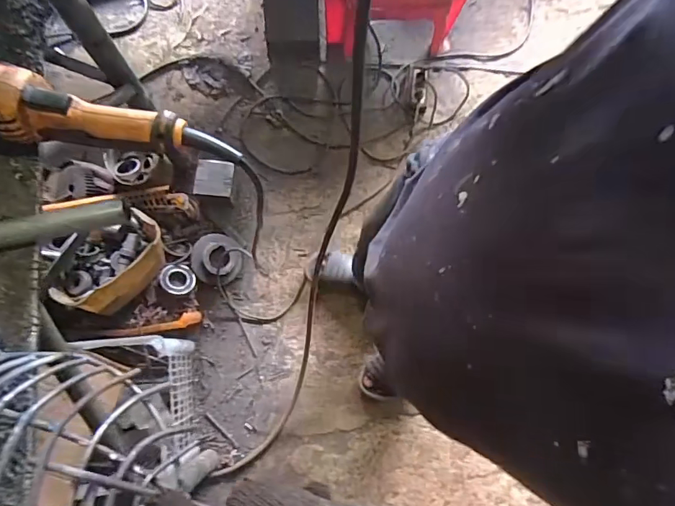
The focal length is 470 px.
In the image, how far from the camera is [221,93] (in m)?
1.386

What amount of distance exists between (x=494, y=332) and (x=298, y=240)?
1081 millimetres

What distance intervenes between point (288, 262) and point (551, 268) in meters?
1.093

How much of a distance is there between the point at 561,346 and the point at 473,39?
1.455 m

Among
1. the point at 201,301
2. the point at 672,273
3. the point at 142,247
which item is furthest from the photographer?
the point at 201,301

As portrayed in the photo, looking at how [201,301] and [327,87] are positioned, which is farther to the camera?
[327,87]

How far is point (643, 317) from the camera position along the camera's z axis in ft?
0.653

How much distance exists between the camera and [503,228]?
0.859ft

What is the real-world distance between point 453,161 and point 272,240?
1.012 metres

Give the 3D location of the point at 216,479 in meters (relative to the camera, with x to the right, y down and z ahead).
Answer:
(-0.305, 0.568, 1.162)

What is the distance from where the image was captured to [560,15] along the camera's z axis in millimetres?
1511

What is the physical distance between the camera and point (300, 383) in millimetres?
1232

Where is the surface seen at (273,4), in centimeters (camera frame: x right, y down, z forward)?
(-17.4, -66.7, 125.5)

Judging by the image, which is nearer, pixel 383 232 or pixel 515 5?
pixel 383 232

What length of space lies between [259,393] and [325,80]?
922 millimetres

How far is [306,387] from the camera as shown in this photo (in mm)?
1232

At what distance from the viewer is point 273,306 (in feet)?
4.186

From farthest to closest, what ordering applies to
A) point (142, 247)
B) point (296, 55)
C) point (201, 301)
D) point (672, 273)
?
1. point (296, 55)
2. point (201, 301)
3. point (142, 247)
4. point (672, 273)

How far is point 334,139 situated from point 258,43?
0.384 meters

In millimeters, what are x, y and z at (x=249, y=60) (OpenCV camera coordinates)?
(-266, -579, 1403)

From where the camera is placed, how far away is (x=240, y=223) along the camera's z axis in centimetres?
128.2

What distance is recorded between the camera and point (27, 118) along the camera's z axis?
367mm
